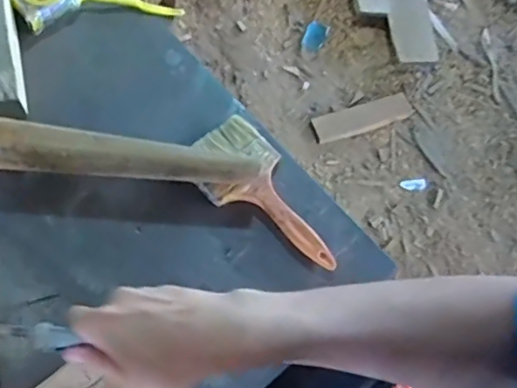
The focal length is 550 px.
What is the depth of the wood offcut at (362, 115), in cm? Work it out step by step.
Edges: (315, 133), (411, 105)
True size across the line of sight ≈ 28.4 cm
Size in the image = √((411 − 315)² + (133 − 105)²) = 100 px
Distance from the camera = focal length × true size ÷ size in the image = 550 × 28.4 ÷ 100 = 156.2 cm
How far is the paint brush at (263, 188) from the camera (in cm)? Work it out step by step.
Edges: (206, 134), (333, 270)
True size across the line of sight ≈ 18.9 cm
Size in the image = √((333 − 206)² + (270 − 134)²) = 186 px
Distance from the camera = focal length × true size ÷ size in the image = 550 × 18.9 ÷ 186 = 55.9 cm
